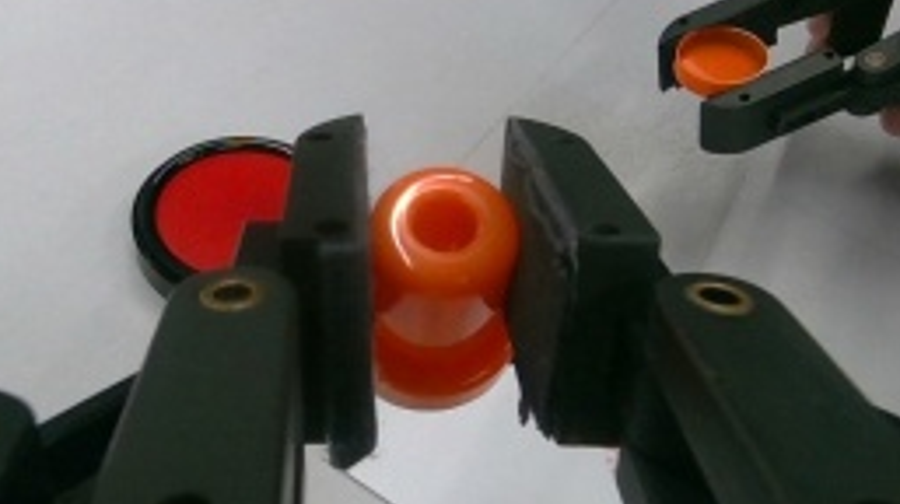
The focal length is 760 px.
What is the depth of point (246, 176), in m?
0.243
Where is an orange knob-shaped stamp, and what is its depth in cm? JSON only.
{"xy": [442, 295], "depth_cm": 9.4}
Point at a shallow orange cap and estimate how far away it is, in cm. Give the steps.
Position in the image: (719, 57)
Endpoints: (678, 74), (759, 42)
Apparent size = √((759 − 678)² + (74 − 42)²) = 87 px
Real size ≈ 2.7 cm
Distance = focal length × real size / apparent size = 760 × 2.7 / 87 = 23.6 cm
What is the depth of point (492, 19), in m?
0.353
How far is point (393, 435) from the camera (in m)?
0.204
